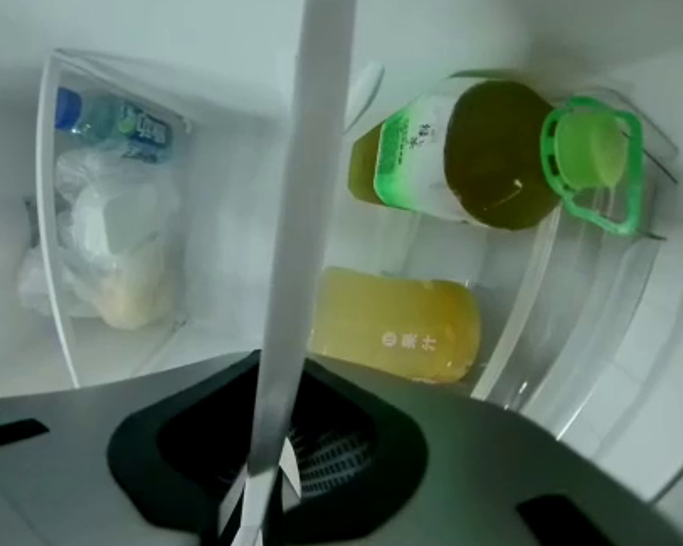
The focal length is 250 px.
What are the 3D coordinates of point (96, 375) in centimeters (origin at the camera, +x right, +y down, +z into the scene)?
(-34.4, 17.5, 26.5)

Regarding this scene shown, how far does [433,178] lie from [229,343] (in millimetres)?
440

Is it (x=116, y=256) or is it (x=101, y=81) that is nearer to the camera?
(x=101, y=81)

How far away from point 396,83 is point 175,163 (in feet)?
1.11

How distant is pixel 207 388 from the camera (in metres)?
0.07

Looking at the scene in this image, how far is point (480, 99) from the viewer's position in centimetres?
11.2

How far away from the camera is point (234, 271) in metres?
0.42

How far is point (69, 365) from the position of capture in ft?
0.53

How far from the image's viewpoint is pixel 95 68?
10.2cm

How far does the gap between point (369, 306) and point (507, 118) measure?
155mm

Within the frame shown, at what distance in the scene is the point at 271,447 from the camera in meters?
0.09

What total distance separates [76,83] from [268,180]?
0.29m

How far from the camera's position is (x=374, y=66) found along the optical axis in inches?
5.69

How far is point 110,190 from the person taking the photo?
184 millimetres

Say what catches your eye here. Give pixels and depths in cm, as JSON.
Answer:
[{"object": "green-capped bottle", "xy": [411, 165], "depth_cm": 15.0}]

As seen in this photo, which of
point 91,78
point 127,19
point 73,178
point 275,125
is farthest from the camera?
point 275,125

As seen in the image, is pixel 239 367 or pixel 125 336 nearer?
pixel 239 367

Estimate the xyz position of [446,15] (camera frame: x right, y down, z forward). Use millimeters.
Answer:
(60, -118, 85)
